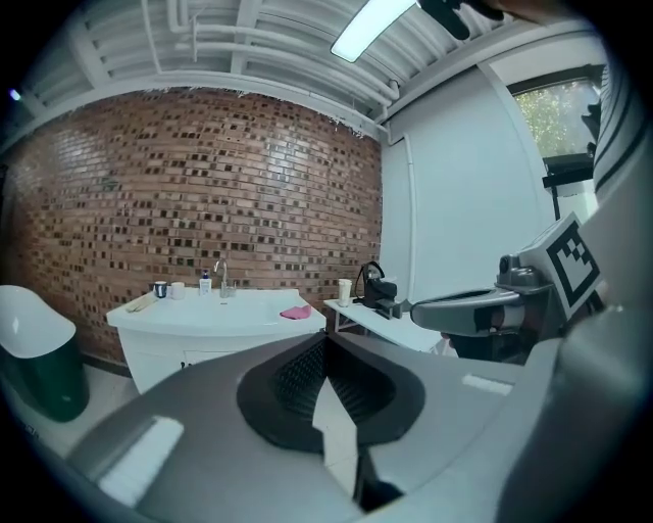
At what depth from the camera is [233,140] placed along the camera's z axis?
33.90 inches

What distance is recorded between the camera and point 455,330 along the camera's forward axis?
97 mm

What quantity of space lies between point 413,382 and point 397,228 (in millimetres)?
1543

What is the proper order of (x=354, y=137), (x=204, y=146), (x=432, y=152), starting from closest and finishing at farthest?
(x=204, y=146)
(x=432, y=152)
(x=354, y=137)

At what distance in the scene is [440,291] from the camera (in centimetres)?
101.0

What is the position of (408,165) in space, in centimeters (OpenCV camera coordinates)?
(78.1, -89.5, 123.7)

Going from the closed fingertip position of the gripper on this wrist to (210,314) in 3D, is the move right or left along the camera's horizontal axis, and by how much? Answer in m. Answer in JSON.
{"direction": "left", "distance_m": 0.552}

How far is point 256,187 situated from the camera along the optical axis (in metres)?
0.98

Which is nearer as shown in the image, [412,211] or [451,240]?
[451,240]

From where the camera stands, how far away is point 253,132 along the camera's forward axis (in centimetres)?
92.2

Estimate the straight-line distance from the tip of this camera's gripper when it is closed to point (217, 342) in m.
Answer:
0.69

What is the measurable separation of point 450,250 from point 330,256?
3.104ft

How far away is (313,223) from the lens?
3.944ft

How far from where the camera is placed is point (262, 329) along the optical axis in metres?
0.58

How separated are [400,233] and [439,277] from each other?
53.9 centimetres

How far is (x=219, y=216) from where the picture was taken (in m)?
0.88

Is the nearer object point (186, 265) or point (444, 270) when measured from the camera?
point (186, 265)

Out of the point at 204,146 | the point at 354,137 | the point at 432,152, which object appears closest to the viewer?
the point at 204,146

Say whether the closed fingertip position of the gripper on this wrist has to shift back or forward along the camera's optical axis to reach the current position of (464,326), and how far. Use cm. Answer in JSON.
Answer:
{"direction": "back", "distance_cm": 1.9}

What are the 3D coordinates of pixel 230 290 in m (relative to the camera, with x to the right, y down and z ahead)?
(-0.619, 0.199, 0.884)

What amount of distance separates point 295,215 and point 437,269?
1.17 metres

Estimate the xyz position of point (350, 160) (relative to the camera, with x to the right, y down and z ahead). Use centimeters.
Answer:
(23.2, -96.6, 134.7)

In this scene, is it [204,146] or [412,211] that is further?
[412,211]

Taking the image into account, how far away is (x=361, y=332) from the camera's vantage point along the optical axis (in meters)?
1.38

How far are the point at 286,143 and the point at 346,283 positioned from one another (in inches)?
46.98

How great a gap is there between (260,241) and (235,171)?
1.773ft

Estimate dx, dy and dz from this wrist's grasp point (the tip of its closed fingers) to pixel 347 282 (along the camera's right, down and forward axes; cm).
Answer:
(13.4, 10.3, 93.3)
